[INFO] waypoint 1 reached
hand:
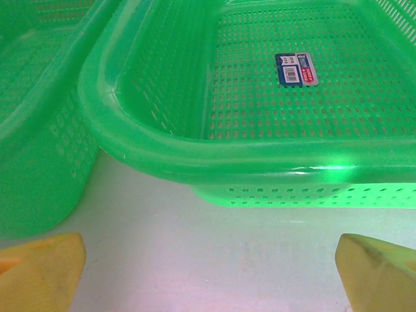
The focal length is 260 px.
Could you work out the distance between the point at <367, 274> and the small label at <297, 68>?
21cm
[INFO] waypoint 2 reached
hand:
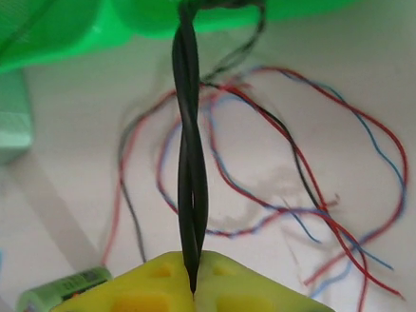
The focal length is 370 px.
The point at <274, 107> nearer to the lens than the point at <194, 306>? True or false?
False
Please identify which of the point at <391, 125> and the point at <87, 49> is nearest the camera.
The point at <391, 125>
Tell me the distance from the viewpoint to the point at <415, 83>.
32cm
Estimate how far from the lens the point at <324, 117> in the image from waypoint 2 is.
36cm
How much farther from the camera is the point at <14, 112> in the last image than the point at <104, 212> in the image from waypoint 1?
35cm
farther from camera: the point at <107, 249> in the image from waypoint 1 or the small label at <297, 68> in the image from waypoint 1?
The small label at <297, 68> in the image from waypoint 1
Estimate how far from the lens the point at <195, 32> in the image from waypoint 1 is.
26cm
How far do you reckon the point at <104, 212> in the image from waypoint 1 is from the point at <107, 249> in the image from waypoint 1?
3cm
